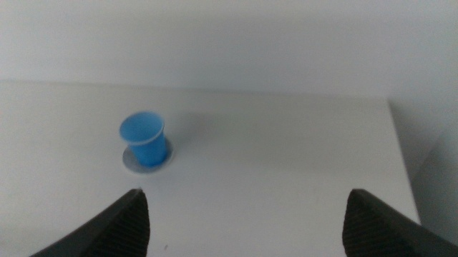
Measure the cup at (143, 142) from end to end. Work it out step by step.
True size ~ 9.3 cm
Edge pixels: (140, 112), (146, 166)
Size in the image = sqrt((146 - 140)**2 + (166 - 112)**2) = 54 px
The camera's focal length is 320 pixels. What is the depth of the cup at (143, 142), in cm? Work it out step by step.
Distance = focal length * true size / size in the image = 320 * 9.3 / 54 = 55.1 cm
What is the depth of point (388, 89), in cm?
63.7
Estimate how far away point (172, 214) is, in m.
0.499
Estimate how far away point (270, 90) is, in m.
0.681
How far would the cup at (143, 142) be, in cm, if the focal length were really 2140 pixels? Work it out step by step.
Distance = focal length * true size / size in the image = 2140 * 9.3 / 54 = 368.6 cm
